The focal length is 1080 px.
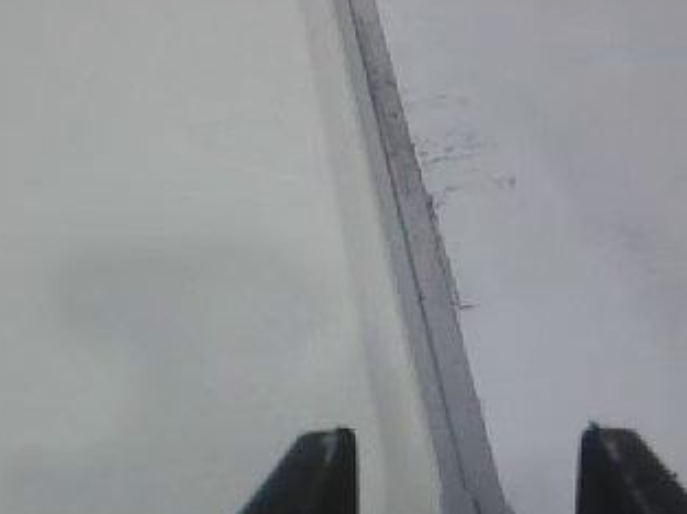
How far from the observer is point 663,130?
39.9 centimetres

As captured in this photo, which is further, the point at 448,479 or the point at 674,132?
the point at 674,132

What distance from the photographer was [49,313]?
395 millimetres

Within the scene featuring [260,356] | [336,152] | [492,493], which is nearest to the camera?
[492,493]

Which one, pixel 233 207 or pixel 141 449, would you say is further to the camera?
pixel 233 207

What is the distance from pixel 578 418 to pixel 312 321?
0.319 feet

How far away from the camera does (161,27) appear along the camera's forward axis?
48.3 centimetres

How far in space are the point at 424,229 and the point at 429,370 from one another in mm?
59

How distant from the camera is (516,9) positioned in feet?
1.485

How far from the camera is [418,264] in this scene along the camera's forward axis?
14.94 inches

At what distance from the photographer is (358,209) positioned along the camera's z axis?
0.402 meters

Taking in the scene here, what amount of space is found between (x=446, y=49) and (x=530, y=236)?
4.14 inches

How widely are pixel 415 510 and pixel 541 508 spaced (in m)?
0.038

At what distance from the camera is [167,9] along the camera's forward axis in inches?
19.28

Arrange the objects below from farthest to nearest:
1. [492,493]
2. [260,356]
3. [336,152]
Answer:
1. [336,152]
2. [260,356]
3. [492,493]

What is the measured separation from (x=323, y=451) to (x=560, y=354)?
0.249 meters

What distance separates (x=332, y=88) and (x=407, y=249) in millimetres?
91

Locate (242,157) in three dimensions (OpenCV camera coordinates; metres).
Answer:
(-0.039, -0.039, 0.427)

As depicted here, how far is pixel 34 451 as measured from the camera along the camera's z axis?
36.2 centimetres

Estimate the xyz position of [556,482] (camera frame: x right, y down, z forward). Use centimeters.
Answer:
(6.4, 6.7, 32.2)

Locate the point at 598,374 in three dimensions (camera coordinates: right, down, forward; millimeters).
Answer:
(81, 38, 341)

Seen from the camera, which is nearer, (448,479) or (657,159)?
(448,479)

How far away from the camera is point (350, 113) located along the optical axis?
0.433m
